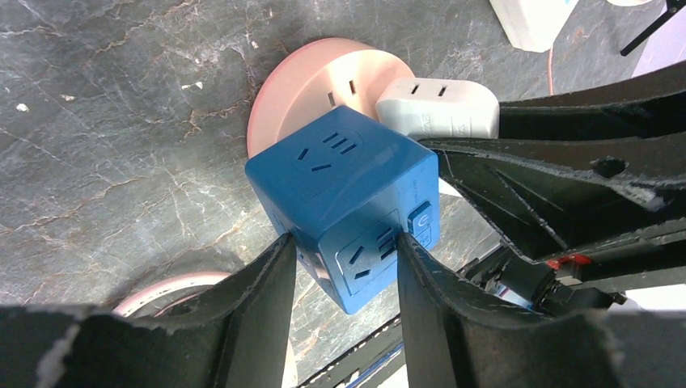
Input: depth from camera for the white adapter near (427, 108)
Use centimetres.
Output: 15.1
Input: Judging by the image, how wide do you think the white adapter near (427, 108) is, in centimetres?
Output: 2.5
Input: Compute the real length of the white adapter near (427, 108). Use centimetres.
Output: 5.4
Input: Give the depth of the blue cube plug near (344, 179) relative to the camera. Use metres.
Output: 0.130
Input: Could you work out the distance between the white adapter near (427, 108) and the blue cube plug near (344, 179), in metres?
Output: 0.053
